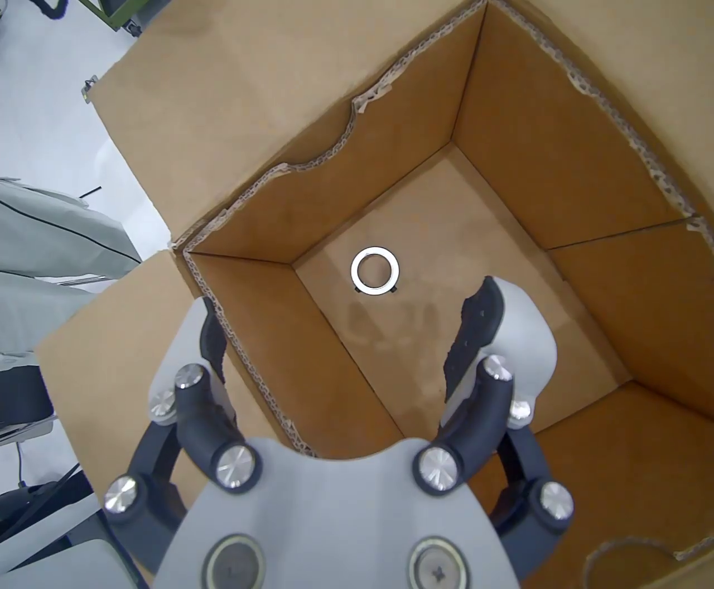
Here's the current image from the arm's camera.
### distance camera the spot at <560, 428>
23.7 centimeters.

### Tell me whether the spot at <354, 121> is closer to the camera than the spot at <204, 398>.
No.

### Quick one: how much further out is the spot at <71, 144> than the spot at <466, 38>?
111.7 centimeters.

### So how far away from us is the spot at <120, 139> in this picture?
15.6 centimeters.

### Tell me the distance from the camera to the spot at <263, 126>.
14.3 centimeters.

